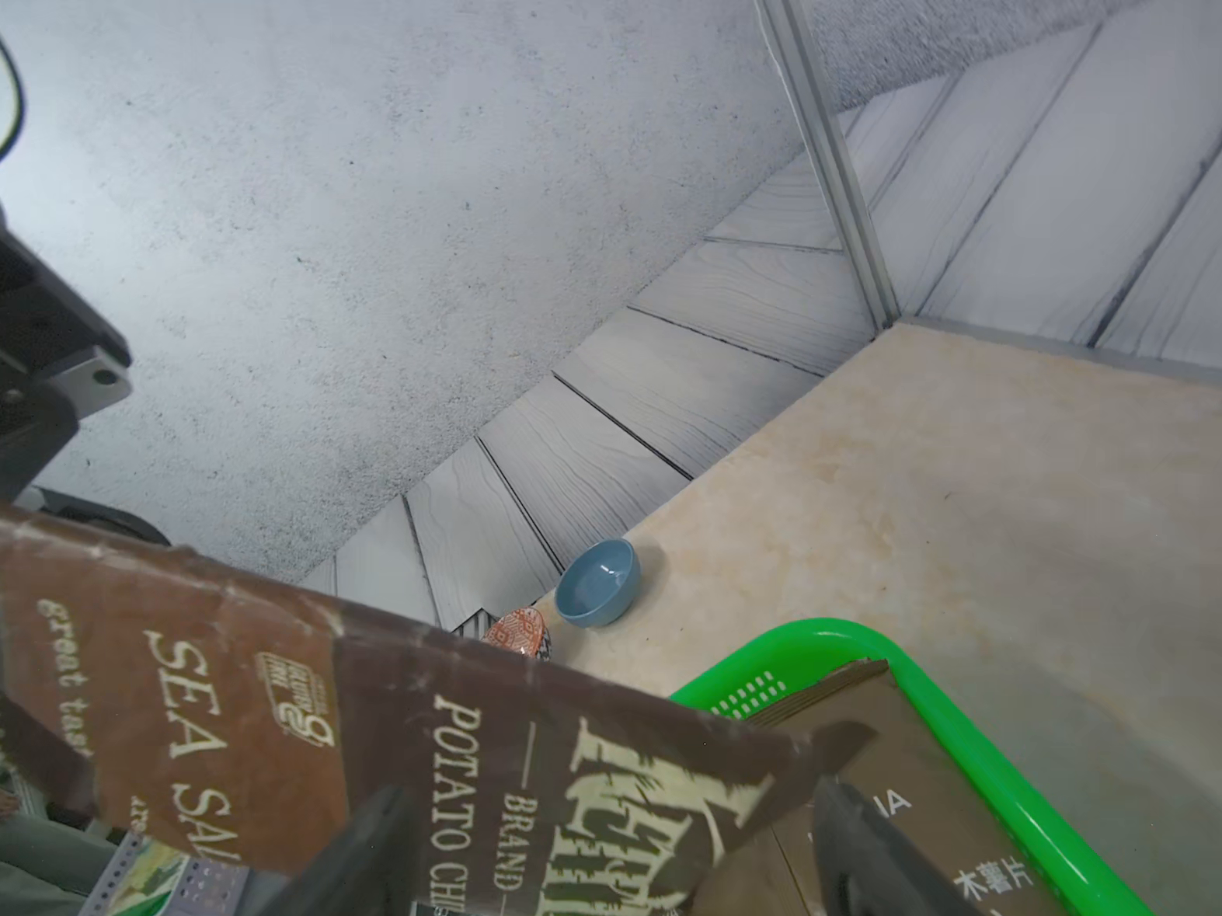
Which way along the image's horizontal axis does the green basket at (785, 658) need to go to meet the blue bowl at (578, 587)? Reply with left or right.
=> left
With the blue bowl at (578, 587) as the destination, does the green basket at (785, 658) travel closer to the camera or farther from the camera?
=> farther
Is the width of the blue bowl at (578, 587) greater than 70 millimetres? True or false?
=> true
